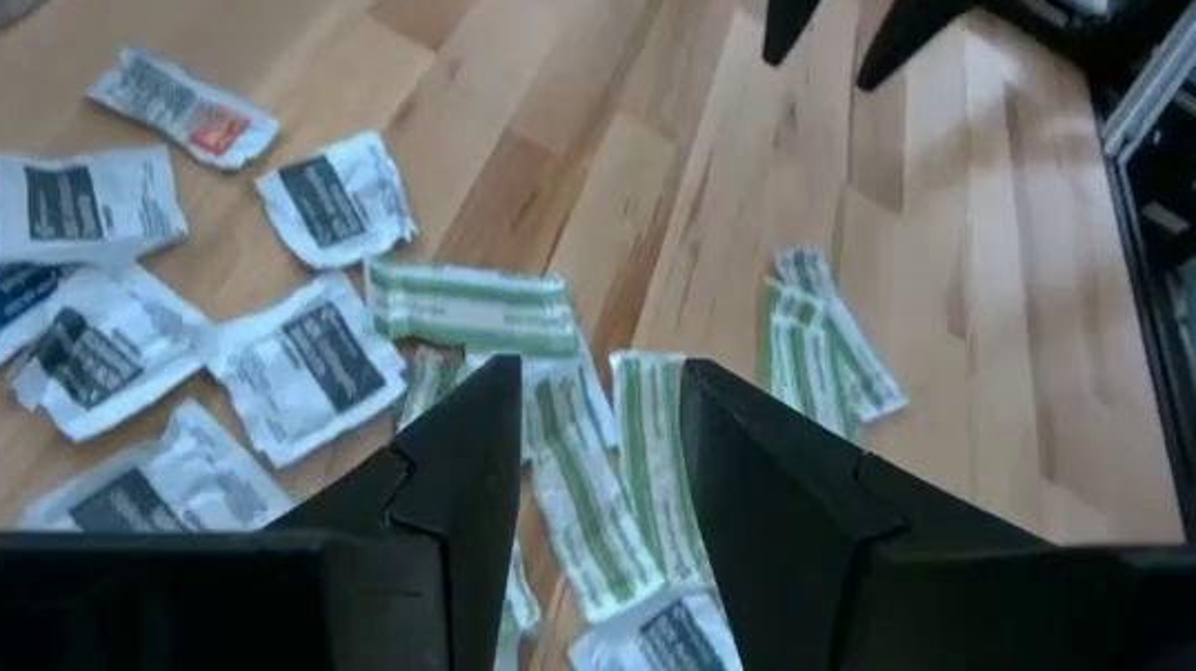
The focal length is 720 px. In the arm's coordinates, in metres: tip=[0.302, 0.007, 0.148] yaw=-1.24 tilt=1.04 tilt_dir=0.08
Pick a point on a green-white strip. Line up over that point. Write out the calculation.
Green-white strip: pixel (643, 372)
Spot straight below the gripper: (397, 603)
Offset right in the picture ~ 0.087 m
Offset up in the picture ~ 0.092 m
Picture right, in the arm's axes = (cos(yaw), sin(yaw)) = (cos(-1.24), sin(-1.24)) = (0.325, -0.946)
Picture up, in the arm's axes = (-sin(yaw), cos(yaw)) = (0.946, 0.325)
Move = offset right * picture right + offset up * picture up = 0.087 * (0.325, -0.946) + 0.092 * (0.946, 0.325) = (0.115, -0.052) m
Target = tip + move = (0.302, 0.007) + (0.115, -0.052) = (0.417, -0.045) m
Length of the move = sqrt(0.115**2 + (-0.052)**2) = 0.126 m
Lined up before the move (within 0.02 m)? 0.126 >= 0.02, so no
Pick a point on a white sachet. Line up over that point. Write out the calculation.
White sachet: pixel (85, 207)
Spot straight below the gripper: (397, 603)
Offset right in the picture ~ -0.119 m
Offset up in the picture ~ 0.109 m
Picture right, in the arm's axes = (cos(yaw), sin(yaw)) = (cos(-1.24), sin(-1.24)) = (0.325, -0.946)
Picture up, in the arm's axes = (-sin(yaw), cos(yaw)) = (0.946, 0.325)
Move = offset right * picture right + offset up * picture up = -0.119 * (0.325, -0.946) + 0.109 * (0.946, 0.325) = (0.064, 0.148) m
Target = tip + move = (0.302, 0.007) + (0.064, 0.148) = (0.366, 0.155) m
Length of the move = sqrt(0.064**2 + 0.148**2) = 0.161 m
Lined up before the move (within 0.02 m)? 0.161 >= 0.02, so no
